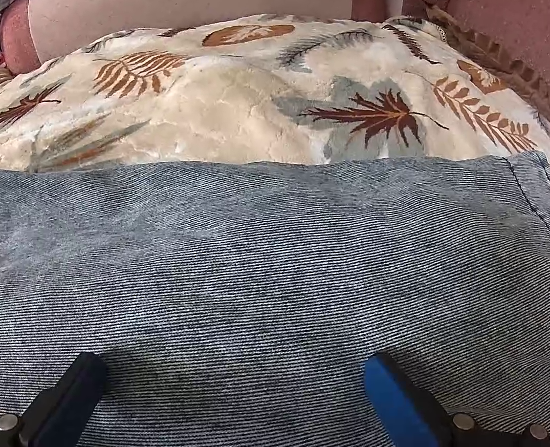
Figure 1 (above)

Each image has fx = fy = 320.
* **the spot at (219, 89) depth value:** 0.221 m
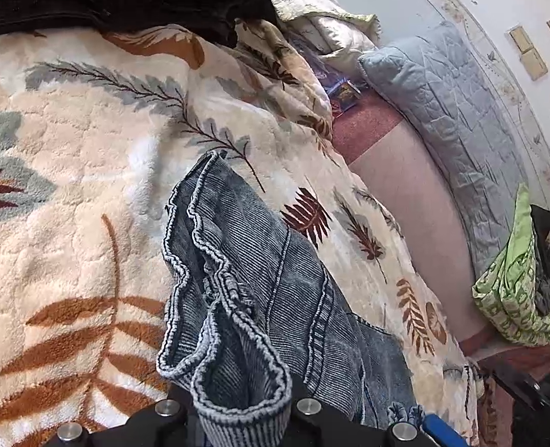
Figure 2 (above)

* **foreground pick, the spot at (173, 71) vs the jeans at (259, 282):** The jeans at (259, 282)
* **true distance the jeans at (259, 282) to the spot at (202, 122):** 0.178 m
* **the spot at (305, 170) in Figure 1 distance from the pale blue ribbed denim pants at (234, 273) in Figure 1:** 0.072 m
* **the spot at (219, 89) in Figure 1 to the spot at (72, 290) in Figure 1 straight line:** 0.177 m
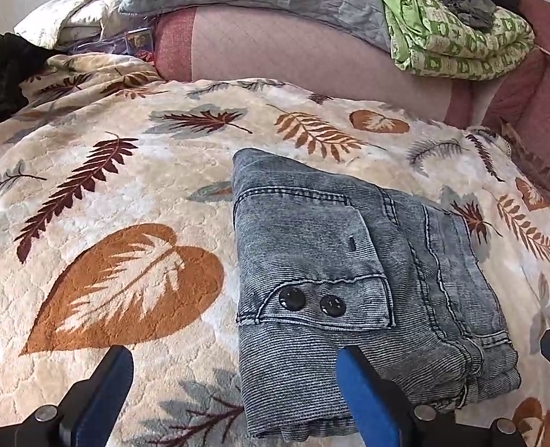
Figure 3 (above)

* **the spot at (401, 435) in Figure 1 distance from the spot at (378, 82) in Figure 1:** 0.299 m
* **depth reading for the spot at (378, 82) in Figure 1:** 0.281 m
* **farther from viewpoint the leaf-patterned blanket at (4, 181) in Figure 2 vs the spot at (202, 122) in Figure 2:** The spot at (202, 122) in Figure 2
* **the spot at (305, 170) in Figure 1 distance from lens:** 0.162 m
